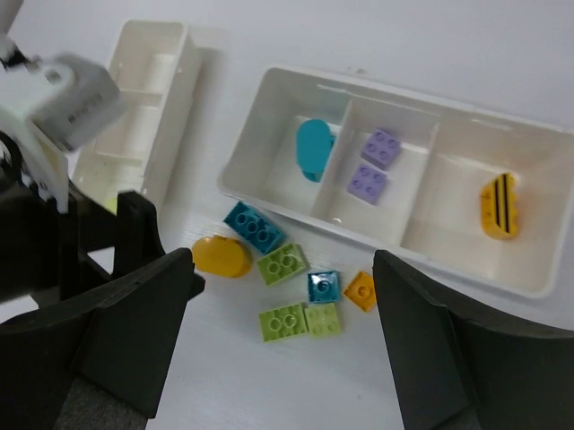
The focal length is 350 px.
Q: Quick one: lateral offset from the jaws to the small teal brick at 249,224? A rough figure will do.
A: 5 cm to the left
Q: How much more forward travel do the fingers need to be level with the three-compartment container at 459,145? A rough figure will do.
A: 21 cm
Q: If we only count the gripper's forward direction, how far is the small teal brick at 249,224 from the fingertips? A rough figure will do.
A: 16 cm
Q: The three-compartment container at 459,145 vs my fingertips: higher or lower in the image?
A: higher
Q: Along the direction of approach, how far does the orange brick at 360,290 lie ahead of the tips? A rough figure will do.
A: 9 cm
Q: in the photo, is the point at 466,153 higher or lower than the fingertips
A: higher
